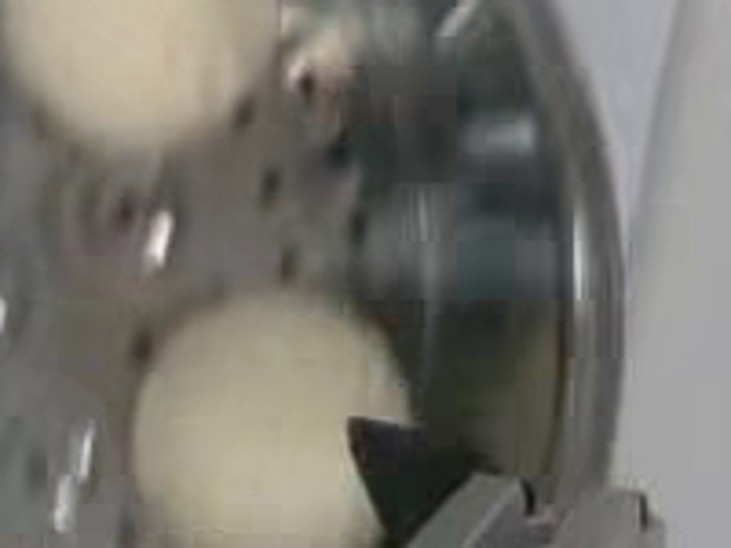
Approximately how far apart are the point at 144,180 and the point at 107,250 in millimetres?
22

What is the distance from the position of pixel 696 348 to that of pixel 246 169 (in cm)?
29.6

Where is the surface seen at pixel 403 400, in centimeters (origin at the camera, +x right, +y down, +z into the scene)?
(0.8, 3.3, 33.7)

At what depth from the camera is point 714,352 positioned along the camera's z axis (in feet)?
1.875

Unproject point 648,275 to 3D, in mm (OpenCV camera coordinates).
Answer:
(123, -1, 598)

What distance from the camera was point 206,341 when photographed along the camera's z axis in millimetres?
325

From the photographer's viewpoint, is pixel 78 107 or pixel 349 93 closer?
pixel 78 107

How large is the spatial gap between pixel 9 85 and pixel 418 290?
0.421 ft

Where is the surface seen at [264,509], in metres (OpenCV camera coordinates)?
(-0.026, 0.059, 0.311)

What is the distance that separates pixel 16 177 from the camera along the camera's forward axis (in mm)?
311

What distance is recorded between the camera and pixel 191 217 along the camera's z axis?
33.6 centimetres

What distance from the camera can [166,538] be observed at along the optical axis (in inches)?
12.98

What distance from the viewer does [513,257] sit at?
332 millimetres

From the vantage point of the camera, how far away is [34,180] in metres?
0.313

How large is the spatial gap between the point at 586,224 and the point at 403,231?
59 mm

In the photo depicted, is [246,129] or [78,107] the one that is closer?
[78,107]

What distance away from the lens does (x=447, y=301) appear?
1.145 ft

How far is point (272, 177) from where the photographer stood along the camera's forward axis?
0.348 meters

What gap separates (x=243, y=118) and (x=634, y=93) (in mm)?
304

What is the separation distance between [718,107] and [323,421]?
356 millimetres
